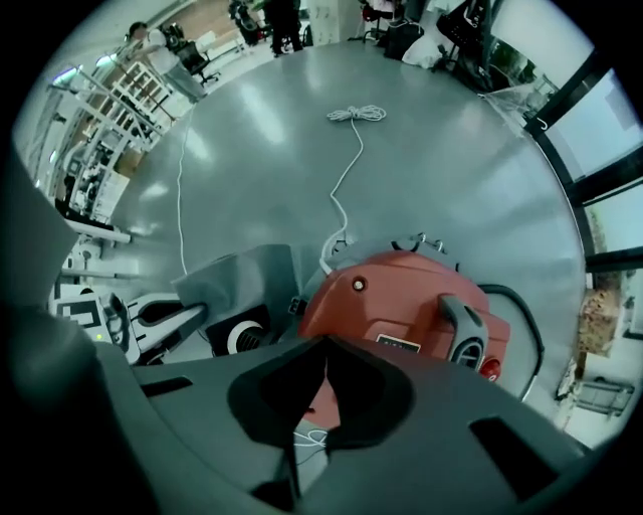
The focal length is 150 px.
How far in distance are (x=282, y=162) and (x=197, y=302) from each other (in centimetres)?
69.4

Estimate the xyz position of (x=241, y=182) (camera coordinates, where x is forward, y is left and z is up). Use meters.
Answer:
(0.649, 0.411, 0.382)

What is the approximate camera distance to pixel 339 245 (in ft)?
1.810

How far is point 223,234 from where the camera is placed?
634 millimetres

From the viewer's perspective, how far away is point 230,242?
624mm

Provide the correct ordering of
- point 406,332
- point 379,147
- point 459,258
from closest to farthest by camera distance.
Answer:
point 406,332 < point 459,258 < point 379,147

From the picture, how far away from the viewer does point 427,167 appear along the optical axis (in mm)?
553

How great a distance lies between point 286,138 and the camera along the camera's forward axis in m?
0.648

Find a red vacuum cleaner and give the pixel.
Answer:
(402, 296)

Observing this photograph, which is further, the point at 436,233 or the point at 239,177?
the point at 239,177

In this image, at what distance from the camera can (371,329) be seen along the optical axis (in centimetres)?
11.0

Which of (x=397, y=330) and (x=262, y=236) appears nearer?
(x=397, y=330)

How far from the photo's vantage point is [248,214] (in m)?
0.624

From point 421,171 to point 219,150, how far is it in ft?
3.690

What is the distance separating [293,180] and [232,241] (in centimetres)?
38.7

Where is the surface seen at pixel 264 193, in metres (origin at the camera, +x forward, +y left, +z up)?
(0.624, 0.269, 0.297)

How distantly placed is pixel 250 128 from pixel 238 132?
8.8cm

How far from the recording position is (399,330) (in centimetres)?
11.0
